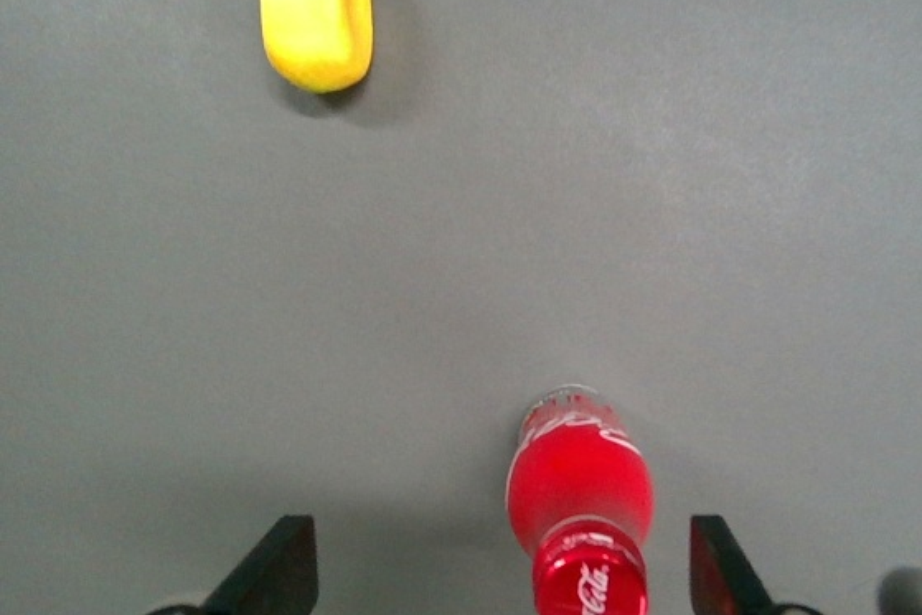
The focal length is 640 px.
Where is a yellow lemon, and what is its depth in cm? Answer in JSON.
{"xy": [317, 23], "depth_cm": 28.6}
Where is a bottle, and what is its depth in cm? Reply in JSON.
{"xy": [578, 485], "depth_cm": 19.2}
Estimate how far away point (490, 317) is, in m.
0.33
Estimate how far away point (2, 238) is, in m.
0.33
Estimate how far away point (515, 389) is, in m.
0.33
